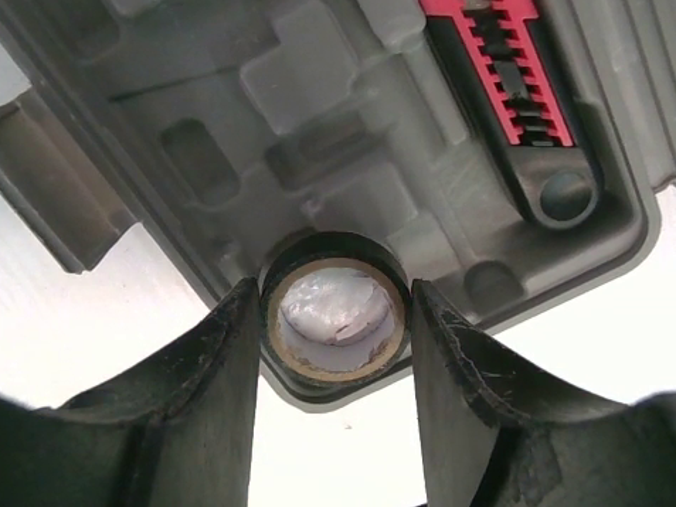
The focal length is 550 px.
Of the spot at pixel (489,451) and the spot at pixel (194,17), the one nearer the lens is the spot at pixel (489,451).
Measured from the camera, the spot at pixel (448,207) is 165 millimeters away.
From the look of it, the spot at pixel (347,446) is 216 millimeters from the camera.
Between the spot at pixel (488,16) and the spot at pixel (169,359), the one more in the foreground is the spot at pixel (169,359).
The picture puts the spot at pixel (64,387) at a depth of 198 millimeters.
